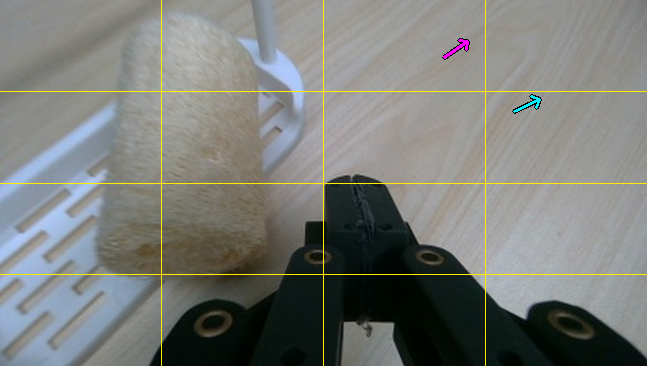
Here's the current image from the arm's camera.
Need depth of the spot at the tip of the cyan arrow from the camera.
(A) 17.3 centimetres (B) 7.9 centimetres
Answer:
A
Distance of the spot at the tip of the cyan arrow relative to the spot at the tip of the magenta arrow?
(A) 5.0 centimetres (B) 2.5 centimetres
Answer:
A
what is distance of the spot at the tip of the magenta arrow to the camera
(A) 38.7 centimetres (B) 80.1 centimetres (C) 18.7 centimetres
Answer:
C
